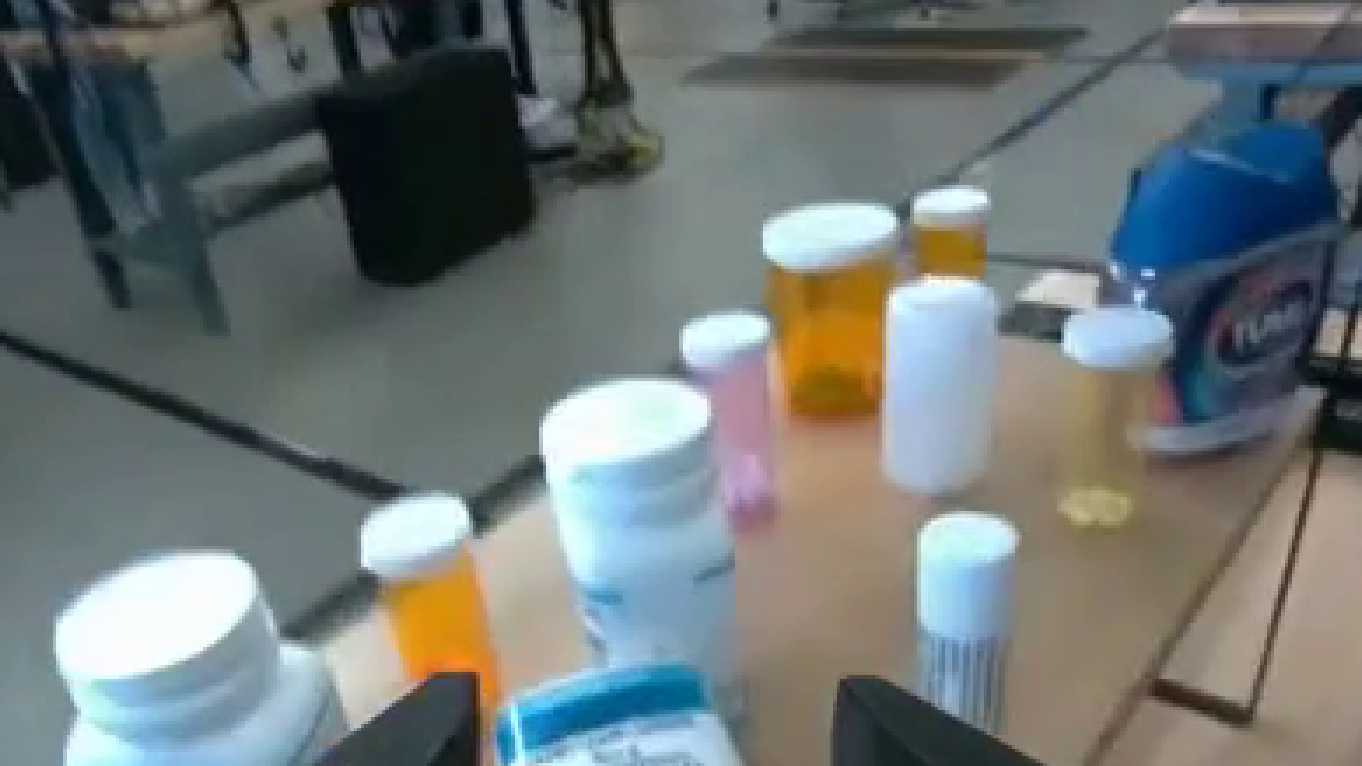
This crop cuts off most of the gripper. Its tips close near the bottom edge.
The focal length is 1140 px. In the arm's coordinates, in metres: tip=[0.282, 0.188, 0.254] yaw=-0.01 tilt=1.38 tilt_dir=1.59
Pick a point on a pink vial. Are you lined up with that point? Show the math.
Pink vial: at (726, 337)
Going straight down, the gripper lands: below the image
Gap right in the image ≈ 0.027 m
Gap up in the image ≈ 0.232 m
Image right, in the arm's axes = (cos(yaw), sin(yaw)) = (cos(-0.01), sin(-0.01)) = (1.000, -0.010)
Image up, in the arm's axes = (-sin(yaw), cos(yaw)) = (0.010, 1.000)
Move = gap right × image right + gap up × image up = 0.027 × (1.000, -0.010) + 0.232 × (0.010, 1.000) = (0.029, 0.232) m
Target = tip + move = (0.282, 0.188) + (0.029, 0.232) = (0.311, 0.420) m
Length of the move = √(0.029² + 0.232²) = 0.234 m
Lined up (within 0.02 m)? 0.234 ≥ 0.02, so no
